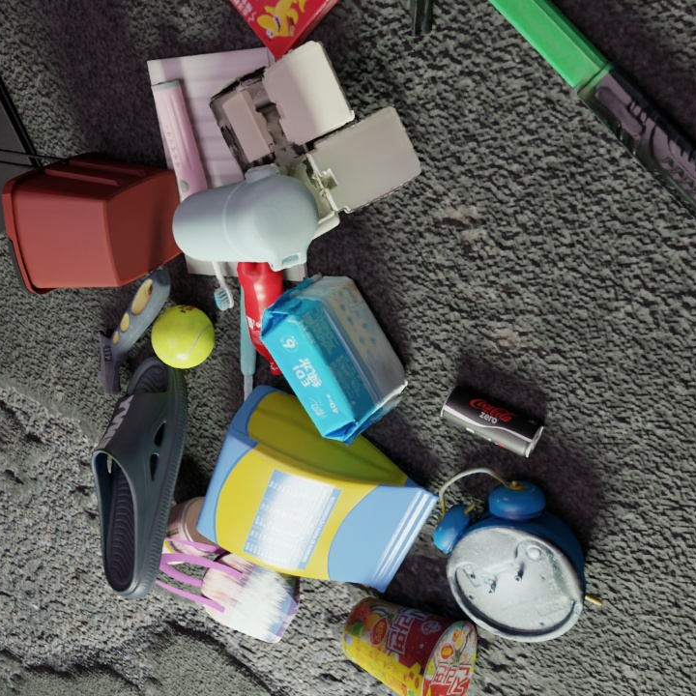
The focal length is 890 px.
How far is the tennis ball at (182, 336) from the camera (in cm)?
91.3
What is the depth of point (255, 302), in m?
0.824
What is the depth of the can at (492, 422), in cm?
76.2
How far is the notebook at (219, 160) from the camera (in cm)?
82.8
